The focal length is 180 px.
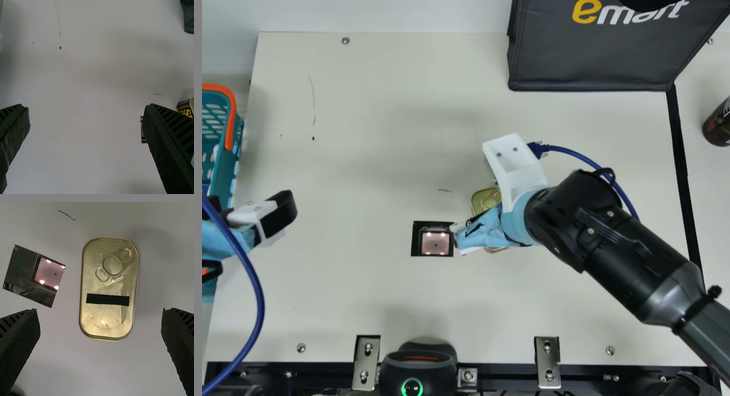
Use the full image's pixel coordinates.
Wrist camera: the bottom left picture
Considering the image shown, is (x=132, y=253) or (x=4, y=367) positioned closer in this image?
(x=4, y=367)

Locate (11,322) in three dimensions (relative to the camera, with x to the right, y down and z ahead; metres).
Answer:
(-0.046, 0.012, 0.100)

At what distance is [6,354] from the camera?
7.9cm

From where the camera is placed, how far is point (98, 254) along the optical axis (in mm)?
171

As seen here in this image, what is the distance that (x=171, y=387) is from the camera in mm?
229

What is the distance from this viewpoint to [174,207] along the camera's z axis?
197 mm

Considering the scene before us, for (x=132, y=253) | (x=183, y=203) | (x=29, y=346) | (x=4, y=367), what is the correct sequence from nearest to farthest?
1. (x=4, y=367)
2. (x=29, y=346)
3. (x=132, y=253)
4. (x=183, y=203)

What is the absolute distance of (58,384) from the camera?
0.256 metres

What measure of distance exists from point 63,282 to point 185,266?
15.2 centimetres

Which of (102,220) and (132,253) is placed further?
(102,220)

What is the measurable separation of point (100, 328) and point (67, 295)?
7.6cm

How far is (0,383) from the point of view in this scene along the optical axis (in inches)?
2.94

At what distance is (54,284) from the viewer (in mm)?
235

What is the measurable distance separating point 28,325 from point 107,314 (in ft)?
0.293

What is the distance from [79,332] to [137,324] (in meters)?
0.077

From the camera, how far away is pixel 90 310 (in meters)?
0.180

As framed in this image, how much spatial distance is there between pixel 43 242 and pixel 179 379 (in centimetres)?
24.9

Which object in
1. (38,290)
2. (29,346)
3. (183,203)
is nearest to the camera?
(29,346)

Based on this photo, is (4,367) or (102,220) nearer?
(4,367)

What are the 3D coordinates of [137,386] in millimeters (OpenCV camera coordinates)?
(55, 119, 237)

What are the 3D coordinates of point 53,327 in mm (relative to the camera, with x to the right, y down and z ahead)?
(-57, 38, 244)

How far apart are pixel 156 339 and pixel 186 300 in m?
0.063

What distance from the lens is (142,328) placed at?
8.82 inches
